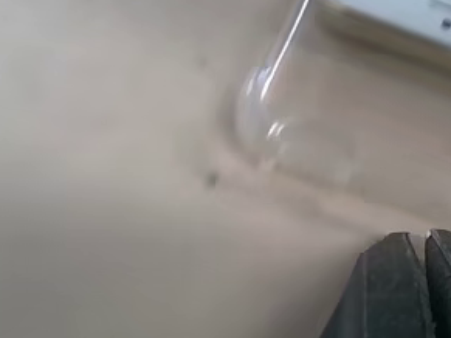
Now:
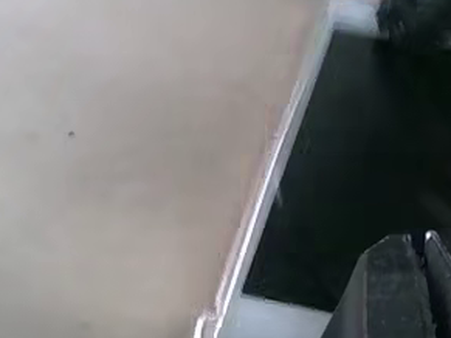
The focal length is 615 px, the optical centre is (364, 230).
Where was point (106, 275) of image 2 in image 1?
out of view
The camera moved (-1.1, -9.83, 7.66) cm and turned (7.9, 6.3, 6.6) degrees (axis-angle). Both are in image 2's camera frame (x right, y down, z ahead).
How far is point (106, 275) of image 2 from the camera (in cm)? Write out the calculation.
In image 1: out of view, so can't triangulate
Depth ≈ 10.1 cm
